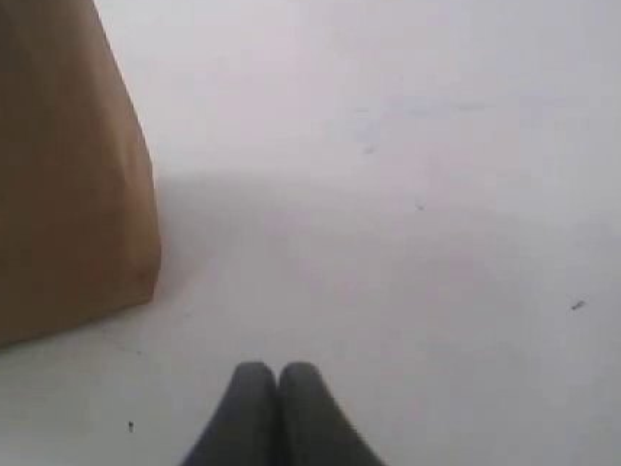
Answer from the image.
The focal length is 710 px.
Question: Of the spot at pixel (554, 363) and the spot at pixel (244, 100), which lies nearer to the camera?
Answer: the spot at pixel (554, 363)

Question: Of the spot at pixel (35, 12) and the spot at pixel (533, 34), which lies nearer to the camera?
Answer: the spot at pixel (35, 12)

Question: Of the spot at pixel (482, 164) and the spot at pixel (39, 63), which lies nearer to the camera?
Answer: the spot at pixel (39, 63)

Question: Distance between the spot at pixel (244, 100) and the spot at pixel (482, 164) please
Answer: 196 mm

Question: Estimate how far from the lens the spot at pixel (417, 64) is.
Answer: 556 mm

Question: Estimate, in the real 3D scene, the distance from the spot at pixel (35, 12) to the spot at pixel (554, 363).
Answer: 249 mm

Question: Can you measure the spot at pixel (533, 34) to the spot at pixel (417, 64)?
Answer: 95 mm

